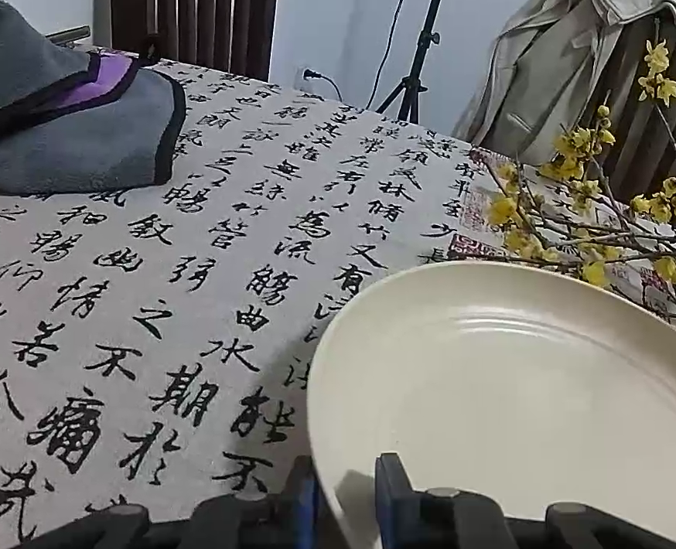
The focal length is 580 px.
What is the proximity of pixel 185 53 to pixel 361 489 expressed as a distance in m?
0.724

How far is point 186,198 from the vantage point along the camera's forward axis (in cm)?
30.3

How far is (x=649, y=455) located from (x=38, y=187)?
323 millimetres

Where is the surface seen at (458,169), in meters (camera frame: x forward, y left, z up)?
(0.408, -0.086, 0.077)

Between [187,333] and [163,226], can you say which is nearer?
[187,333]

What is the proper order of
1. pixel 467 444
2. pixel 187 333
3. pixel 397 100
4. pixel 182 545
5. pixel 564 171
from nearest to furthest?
pixel 182 545 → pixel 467 444 → pixel 187 333 → pixel 564 171 → pixel 397 100

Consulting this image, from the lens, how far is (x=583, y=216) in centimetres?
37.7

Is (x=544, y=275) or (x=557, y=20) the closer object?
(x=544, y=275)

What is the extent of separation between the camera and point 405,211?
339 mm

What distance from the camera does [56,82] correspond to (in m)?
0.312

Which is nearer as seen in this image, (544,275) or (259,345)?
(259,345)

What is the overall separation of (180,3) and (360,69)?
1.001 meters

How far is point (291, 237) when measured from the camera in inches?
11.56

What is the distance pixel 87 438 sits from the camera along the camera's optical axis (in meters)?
0.176

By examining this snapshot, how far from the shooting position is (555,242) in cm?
35.0

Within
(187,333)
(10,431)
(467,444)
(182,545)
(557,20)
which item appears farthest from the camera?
(557,20)

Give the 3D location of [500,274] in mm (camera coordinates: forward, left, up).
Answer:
(253, -73, 1)

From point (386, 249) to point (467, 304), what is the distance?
2.71 inches

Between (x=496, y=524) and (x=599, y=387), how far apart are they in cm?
17.3

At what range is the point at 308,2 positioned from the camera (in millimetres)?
1228

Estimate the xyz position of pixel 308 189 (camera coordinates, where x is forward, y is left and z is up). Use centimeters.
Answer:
(33.3, 1.7, 5.0)

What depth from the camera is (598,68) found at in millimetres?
912

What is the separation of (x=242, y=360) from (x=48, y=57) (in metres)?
0.236
